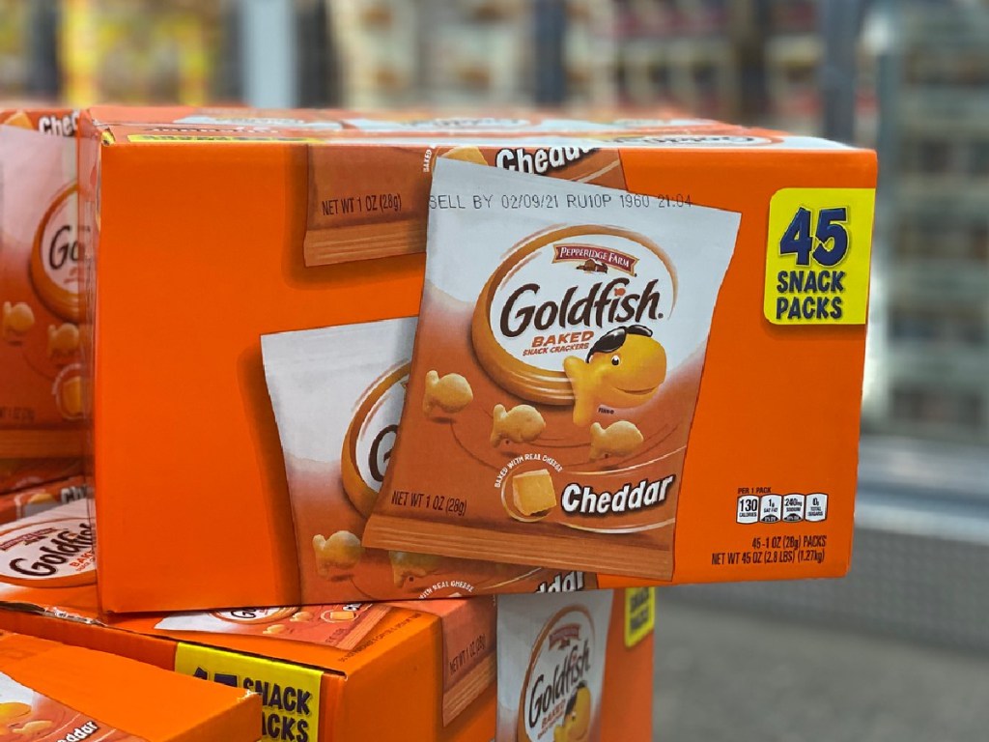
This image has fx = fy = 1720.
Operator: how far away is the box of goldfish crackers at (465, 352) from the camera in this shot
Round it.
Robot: The camera depth at the box of goldfish crackers at (465, 352) is 87 centimeters.
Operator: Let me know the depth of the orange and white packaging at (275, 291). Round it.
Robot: Relative to the camera, the orange and white packaging at (275, 291) sits at a depth of 85 centimeters.
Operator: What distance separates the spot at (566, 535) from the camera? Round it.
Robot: The spot at (566, 535) lies at roughly 91 centimeters from the camera.
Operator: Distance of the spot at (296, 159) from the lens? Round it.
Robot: Seen from the camera, the spot at (296, 159) lies at a depth of 85 centimeters.
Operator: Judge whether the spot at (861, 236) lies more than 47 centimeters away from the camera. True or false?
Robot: true
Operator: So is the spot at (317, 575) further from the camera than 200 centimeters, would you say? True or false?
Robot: false
